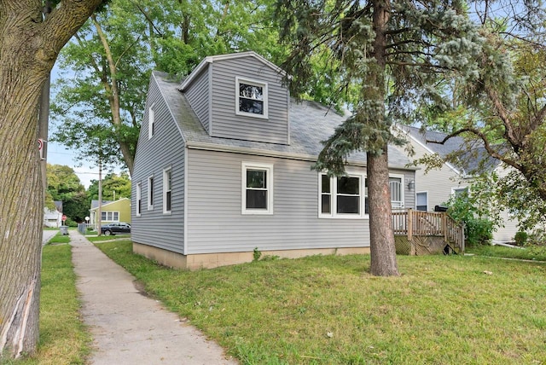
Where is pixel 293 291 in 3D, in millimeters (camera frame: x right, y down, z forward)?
(370, 1928, 6352)

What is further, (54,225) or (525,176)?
(54,225)

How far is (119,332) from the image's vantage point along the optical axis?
491 cm

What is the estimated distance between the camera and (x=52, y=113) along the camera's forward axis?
18.8 meters

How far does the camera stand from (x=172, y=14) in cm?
1767

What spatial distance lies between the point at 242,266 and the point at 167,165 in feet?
13.1

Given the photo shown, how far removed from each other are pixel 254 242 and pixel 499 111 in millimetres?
6807

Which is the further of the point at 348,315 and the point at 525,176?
the point at 525,176

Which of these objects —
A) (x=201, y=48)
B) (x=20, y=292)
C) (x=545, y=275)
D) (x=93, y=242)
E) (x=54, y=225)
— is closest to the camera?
(x=20, y=292)

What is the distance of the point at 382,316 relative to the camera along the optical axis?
16.1ft

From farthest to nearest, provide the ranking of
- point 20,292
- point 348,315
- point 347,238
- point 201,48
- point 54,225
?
point 54,225, point 201,48, point 347,238, point 348,315, point 20,292

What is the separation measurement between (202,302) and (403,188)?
9.68m

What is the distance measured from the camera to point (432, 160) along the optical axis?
33.9 ft

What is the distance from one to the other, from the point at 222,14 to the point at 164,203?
1254 centimetres

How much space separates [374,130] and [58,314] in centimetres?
619

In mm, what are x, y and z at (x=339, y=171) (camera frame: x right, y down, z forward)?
(1502, -239, 8039)

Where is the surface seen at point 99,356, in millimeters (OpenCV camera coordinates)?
(-1949, 1949, 4023)

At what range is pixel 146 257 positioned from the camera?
13156mm

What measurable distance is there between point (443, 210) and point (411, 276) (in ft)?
29.9

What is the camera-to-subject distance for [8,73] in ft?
12.2

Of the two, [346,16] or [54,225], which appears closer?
[346,16]

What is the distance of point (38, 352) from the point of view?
3.78 m

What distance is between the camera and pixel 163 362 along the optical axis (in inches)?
151
